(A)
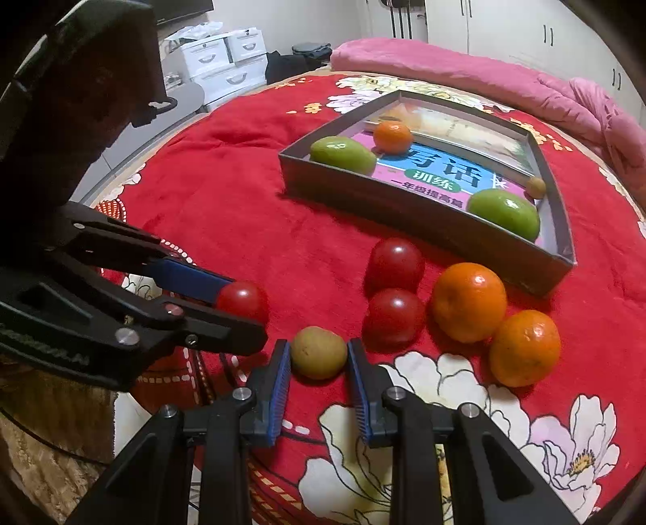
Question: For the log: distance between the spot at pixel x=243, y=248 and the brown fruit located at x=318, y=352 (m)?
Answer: 0.096m.

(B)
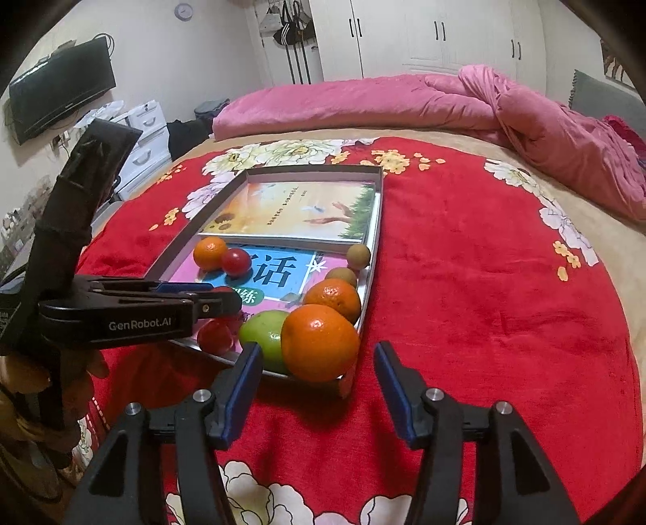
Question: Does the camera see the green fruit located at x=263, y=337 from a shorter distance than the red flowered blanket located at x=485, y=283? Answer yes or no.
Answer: Yes.

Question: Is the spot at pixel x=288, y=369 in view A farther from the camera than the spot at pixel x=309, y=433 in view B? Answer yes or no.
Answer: No.

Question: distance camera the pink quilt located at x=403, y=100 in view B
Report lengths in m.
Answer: 0.521m.

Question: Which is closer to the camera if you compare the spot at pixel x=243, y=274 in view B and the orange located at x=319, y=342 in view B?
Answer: The orange located at x=319, y=342 in view B.

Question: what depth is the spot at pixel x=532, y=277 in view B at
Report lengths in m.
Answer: 0.178m.

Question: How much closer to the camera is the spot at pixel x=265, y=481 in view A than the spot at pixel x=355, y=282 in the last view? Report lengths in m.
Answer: 0.103m.

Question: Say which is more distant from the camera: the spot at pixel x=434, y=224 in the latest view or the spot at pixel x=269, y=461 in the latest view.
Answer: The spot at pixel x=434, y=224 in the latest view.

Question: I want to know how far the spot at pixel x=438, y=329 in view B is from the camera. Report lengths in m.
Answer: 0.172m.

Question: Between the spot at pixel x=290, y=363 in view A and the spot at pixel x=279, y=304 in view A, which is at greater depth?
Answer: The spot at pixel x=279, y=304 in view A.

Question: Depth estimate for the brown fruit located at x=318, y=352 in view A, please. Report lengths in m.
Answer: 0.109m.

